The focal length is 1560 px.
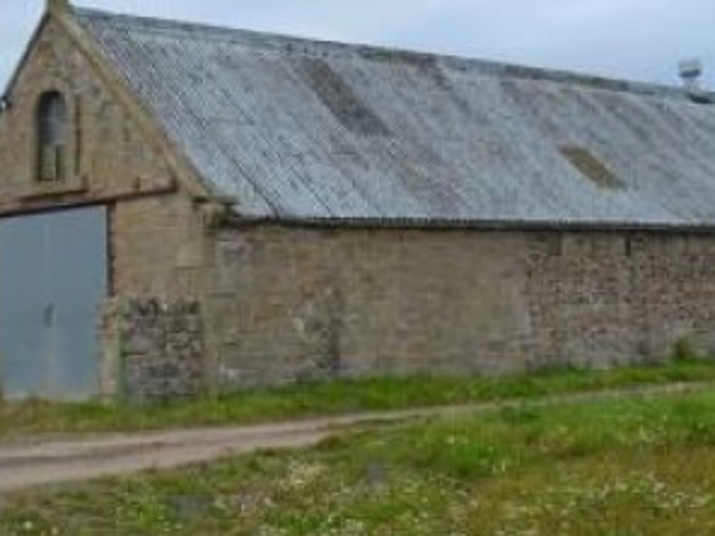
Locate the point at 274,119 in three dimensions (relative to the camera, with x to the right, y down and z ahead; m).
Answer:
(-1.33, -2.36, 24.72)

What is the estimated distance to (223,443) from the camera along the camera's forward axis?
1670 cm

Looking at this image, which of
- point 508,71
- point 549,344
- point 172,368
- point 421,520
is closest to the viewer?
point 421,520

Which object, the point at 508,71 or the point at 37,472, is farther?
the point at 508,71

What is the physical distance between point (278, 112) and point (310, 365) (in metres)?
4.60

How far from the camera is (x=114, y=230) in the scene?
2324 cm

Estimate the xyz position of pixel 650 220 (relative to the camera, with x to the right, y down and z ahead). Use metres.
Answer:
(5.13, -0.84, 27.84)

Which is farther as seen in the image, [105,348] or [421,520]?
[105,348]

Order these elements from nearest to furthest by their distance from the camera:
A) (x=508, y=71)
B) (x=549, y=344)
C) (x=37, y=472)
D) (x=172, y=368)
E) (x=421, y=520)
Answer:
(x=421, y=520) < (x=37, y=472) < (x=172, y=368) < (x=549, y=344) < (x=508, y=71)

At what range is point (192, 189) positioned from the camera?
2159 cm

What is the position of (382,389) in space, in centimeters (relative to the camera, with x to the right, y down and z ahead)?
(35, 173, 2256)

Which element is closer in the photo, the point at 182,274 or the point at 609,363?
the point at 182,274

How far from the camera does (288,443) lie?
649 inches

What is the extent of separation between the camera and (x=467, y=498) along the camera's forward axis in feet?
38.3

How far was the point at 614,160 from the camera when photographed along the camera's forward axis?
3006cm

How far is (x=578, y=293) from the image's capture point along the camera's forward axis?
26480 mm

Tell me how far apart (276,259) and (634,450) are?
367 inches

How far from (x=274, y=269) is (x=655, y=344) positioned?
8.46 metres

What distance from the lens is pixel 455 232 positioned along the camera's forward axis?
80.4 ft

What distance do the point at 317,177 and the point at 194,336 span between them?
3450mm

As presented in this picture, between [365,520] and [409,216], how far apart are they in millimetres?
13358

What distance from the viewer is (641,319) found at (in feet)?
90.5

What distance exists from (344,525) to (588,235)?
55.1 ft
